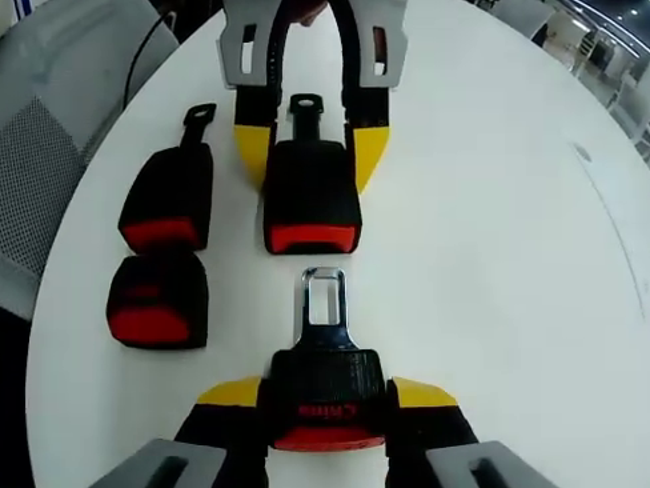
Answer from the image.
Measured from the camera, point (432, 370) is 14 centimetres away.
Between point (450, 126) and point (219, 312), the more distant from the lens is point (450, 126).
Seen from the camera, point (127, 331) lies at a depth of 11 centimetres.
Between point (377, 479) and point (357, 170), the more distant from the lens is point (357, 170).
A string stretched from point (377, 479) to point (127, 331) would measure 15 centimetres.
